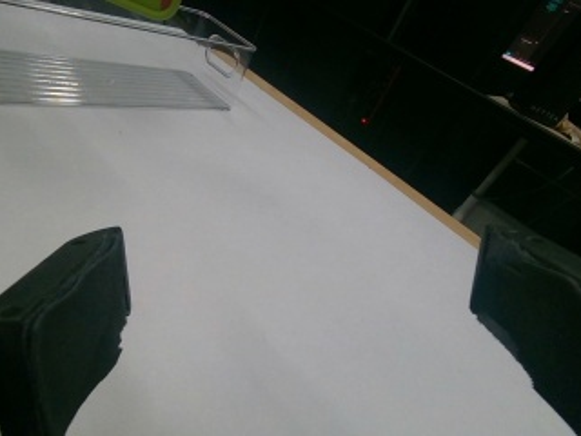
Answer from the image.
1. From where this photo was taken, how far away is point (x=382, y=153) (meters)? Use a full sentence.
The depth of point (x=382, y=153) is 1.910 m.
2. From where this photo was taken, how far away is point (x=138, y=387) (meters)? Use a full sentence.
The depth of point (x=138, y=387) is 0.162 m.
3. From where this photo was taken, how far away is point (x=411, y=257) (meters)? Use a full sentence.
The depth of point (x=411, y=257) is 0.358 m.
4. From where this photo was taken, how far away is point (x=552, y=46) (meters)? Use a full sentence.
The depth of point (x=552, y=46) is 1.119 m.
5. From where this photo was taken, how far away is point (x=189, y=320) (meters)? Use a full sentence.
The depth of point (x=189, y=320) is 0.199 m.
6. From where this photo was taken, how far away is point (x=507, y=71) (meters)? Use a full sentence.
The depth of point (x=507, y=71) is 1.496 m.
